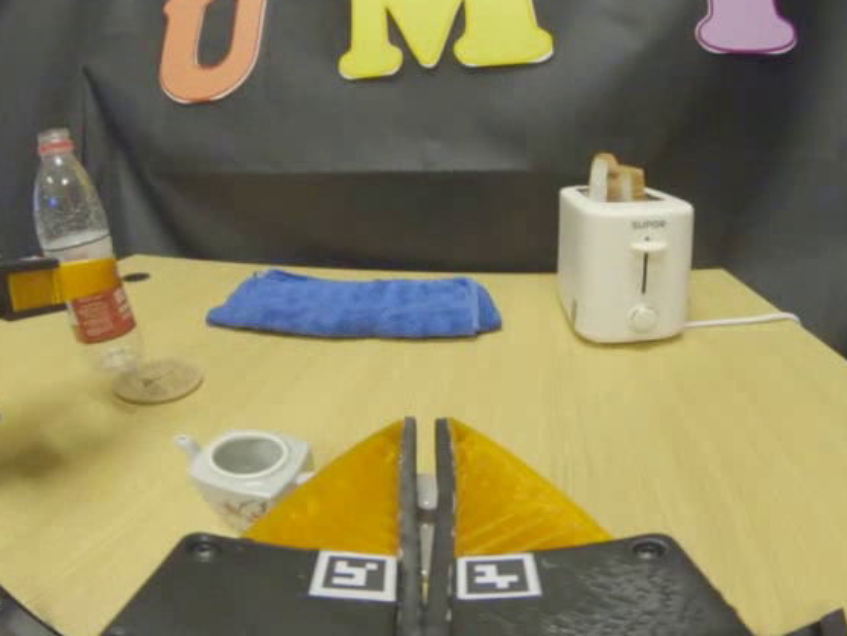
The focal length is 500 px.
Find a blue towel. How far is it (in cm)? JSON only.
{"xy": [283, 302], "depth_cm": 62.4}
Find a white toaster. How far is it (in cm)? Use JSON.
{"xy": [621, 238], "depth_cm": 47.1}
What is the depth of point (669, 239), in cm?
45.8
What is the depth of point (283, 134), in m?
0.90
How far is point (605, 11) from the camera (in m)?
0.62
